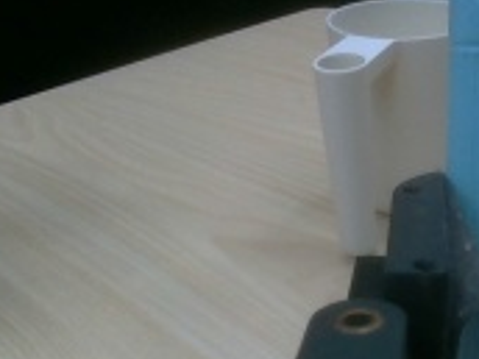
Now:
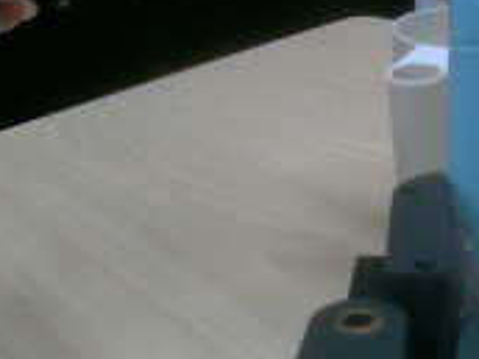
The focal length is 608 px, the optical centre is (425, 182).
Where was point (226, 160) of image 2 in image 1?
[177, 148]
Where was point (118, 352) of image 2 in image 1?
[59, 330]
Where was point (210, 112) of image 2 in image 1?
[164, 102]
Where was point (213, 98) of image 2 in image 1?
[167, 88]
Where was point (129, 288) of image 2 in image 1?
[73, 270]
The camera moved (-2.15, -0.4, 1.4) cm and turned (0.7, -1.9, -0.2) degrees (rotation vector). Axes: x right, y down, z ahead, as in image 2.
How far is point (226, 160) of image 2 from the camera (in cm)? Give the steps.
In image 1: (177, 148)
Lens distortion: small
With the camera's turn undone = (177, 148) rotated by (-0.7, 1.9, 0.2) degrees = (200, 155)
Parallax in x = 200 - 226 = -26 px
Pixels from centre = 200 - 425 = -225 px
Depth = (focal length × move right - pixels from centre × move ahead) / parallax = (608 × (-2.15) - (-225) × 1.4) / (-26) = (-1307.2 - (-315)) / (-26) = -992.2 / (-26) = 38.2 cm
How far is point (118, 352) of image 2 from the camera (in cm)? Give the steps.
In image 1: (59, 330)
Lens distortion: small
With the camera's turn undone = (59, 330) rotated by (-0.7, 1.9, 0.2) degrees = (84, 334)
Parallax in x = 84 - 118 = -34 px
Pixels from centre = 84 - 425 = -341 px
Depth = (focal length × move right - pixels from centre × move ahead) / parallax = (608 × (-2.15) - (-341) × 1.4) / (-34) = (-1307.2 - (-477.4)) / (-34) = -829.8 / (-34) = 24.4 cm
